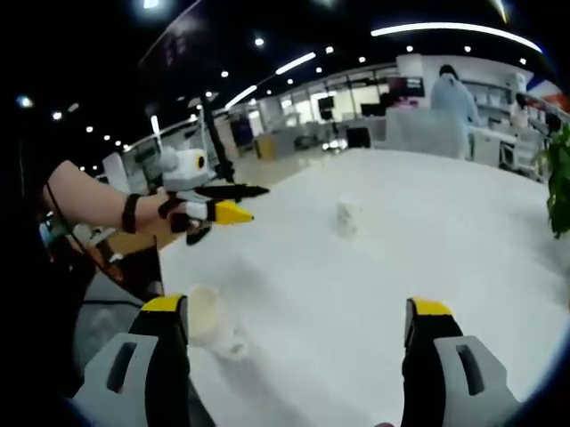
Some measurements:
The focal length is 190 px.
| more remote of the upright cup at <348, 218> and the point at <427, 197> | the point at <427, 197> |
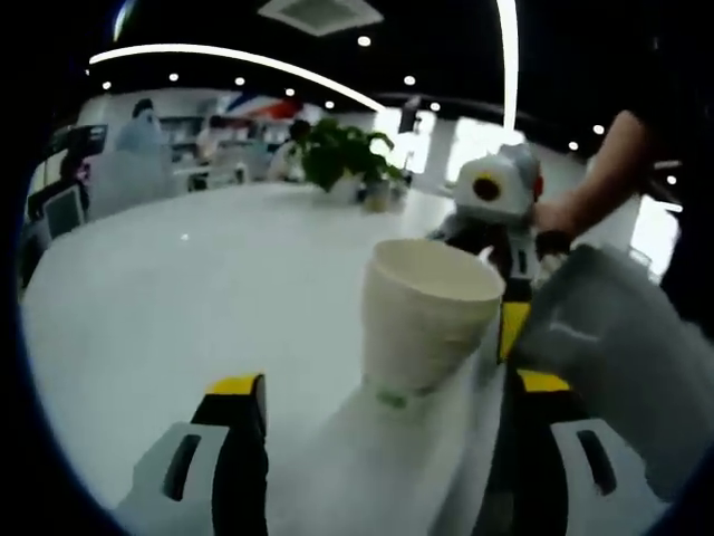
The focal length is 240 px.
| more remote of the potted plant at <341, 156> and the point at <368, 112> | the point at <368, 112> |
